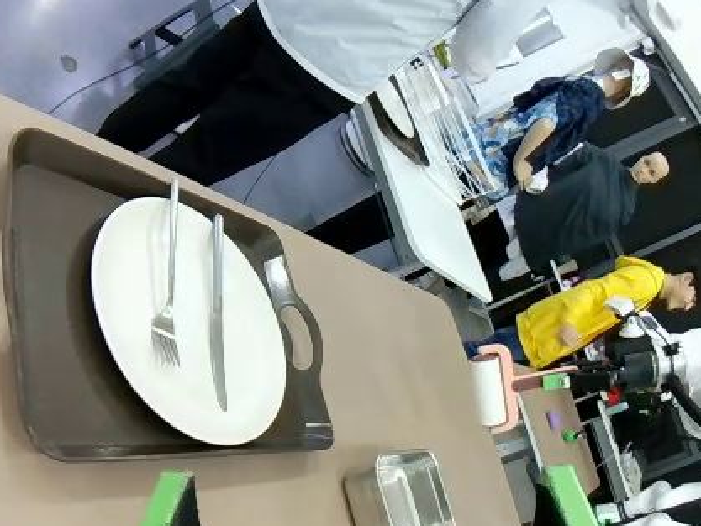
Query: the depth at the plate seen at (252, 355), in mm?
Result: 625mm.
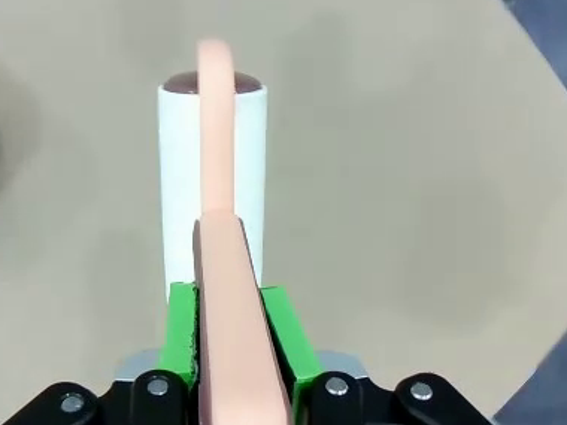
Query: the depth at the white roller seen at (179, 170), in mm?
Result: 201mm.
